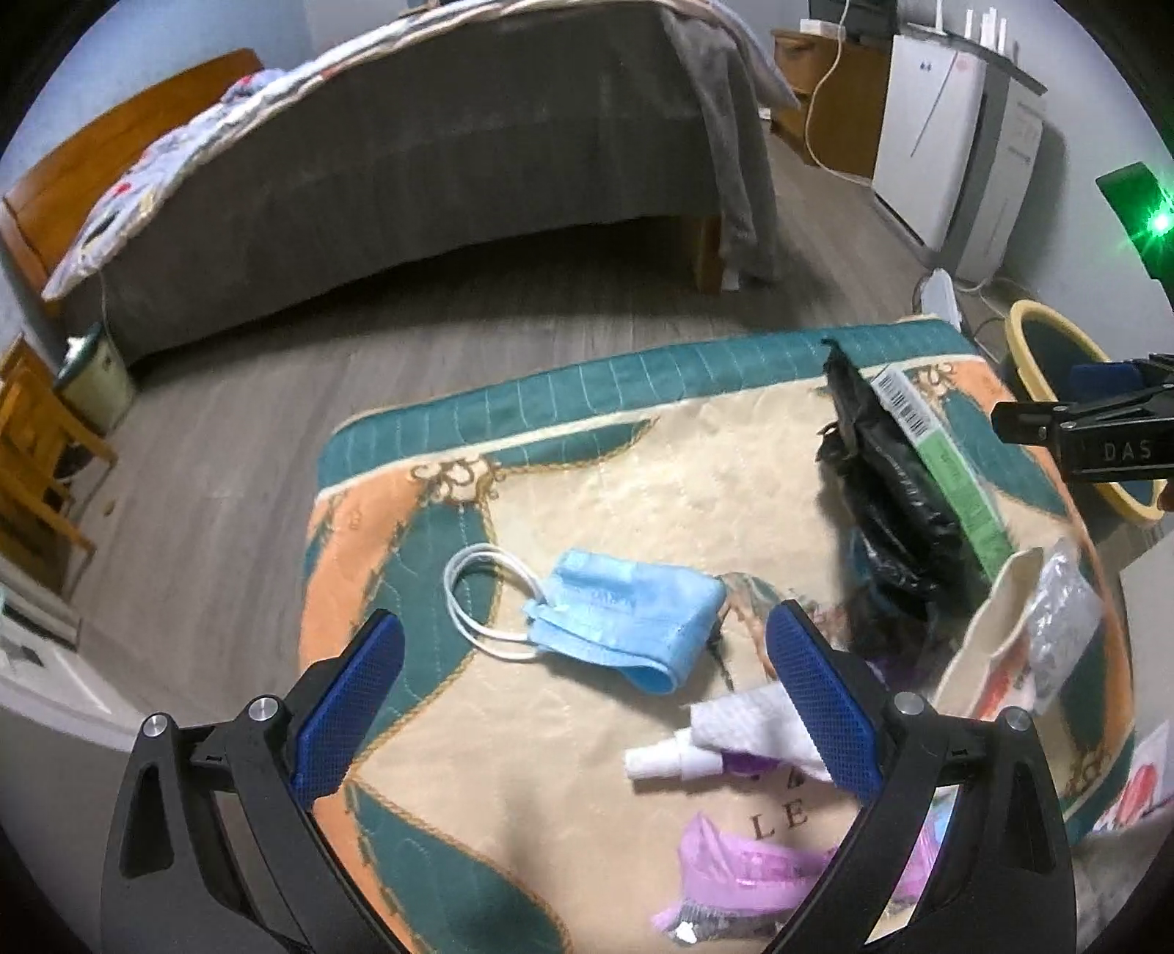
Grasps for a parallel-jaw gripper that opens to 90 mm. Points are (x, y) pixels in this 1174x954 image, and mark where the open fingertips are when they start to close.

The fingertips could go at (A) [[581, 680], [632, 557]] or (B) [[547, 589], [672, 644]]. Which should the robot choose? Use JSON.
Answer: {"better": "A", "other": "too_narrow"}

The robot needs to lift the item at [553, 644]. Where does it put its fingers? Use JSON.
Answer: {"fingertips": [[533, 674], [597, 537]]}

